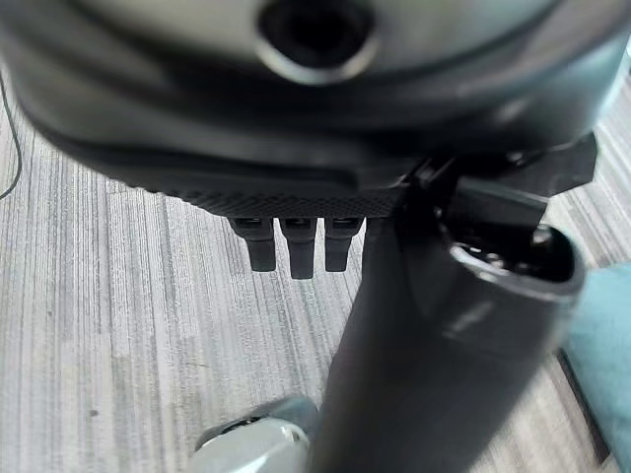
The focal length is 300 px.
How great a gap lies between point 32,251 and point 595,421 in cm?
111.8

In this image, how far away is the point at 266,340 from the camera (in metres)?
0.547

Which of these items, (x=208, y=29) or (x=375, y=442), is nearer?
(x=208, y=29)

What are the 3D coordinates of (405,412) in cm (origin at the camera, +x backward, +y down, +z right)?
(-6.9, 3.8, 1.7)

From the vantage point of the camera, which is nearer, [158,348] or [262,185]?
[262,185]

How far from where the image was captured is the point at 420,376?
63 millimetres

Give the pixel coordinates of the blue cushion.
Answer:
(602, 364)

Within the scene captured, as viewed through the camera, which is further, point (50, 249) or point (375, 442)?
point (50, 249)

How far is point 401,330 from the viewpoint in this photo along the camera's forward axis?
0.207 feet

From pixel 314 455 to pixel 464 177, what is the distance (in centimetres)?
9.9

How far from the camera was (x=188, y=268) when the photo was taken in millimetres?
567

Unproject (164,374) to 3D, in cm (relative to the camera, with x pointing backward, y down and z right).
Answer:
(-50.5, 21.4, -28.0)

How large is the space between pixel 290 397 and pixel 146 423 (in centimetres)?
23.1

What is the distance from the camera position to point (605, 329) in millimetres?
546

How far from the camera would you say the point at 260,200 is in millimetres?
79

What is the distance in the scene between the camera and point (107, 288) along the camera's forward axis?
537 mm

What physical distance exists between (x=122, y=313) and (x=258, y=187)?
0.590m

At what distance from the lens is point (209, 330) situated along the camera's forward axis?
0.538 metres
